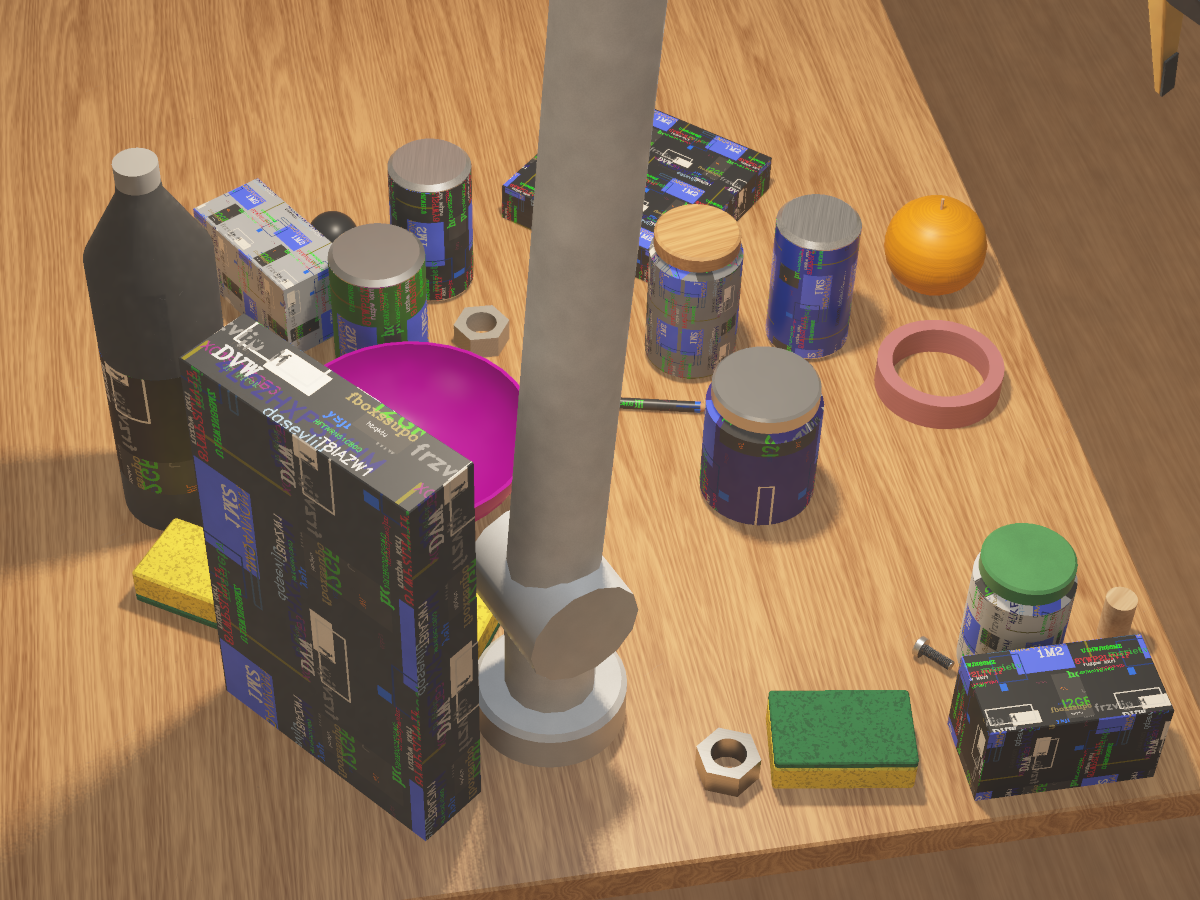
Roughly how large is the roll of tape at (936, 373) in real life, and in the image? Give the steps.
Physical span ~ 9.8 cm
Edges: (876, 365), (1001, 383)
Span in pixels = sqrt((1001 - 876)**2 + (383 - 365)**2) = 126 px
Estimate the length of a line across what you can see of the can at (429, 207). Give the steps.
Physical span ~ 13.2 cm
Edges: (428, 139), (432, 301)
Span in pixels = sqrt((432 - 428)**2 + (301 - 139)**2) = 162 px
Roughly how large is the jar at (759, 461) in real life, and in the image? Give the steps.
Physical span ~ 13.2 cm
Edges: (755, 524), (769, 347)
Span in pixels = sqrt((769 - 755)**2 + (524 - 347)**2) = 178 px
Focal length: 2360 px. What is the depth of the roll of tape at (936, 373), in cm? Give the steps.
Depth = focal length * physical span / span in pixels = 2360 * 9.8 / 126 = 183.6 cm
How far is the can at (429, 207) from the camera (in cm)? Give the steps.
Depth = focal length * physical span / span in pixels = 2360 * 13.2 / 162 = 192.3 cm
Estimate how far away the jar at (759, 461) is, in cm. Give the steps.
Depth = focal length * physical span / span in pixels = 2360 * 13.2 / 178 = 175.0 cm
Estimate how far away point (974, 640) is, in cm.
161.9
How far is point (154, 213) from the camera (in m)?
1.554
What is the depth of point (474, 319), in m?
1.882
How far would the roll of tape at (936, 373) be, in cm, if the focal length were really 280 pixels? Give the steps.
Depth = focal length * physical span / span in pixels = 280 * 9.8 / 126 = 21.8 cm
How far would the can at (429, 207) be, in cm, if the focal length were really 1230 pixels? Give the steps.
Depth = focal length * physical span / span in pixels = 1230 * 13.2 / 162 = 100.2 cm
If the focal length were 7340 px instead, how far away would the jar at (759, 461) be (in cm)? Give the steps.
Depth = focal length * physical span / span in pixels = 7340 * 13.2 / 178 = 544.3 cm
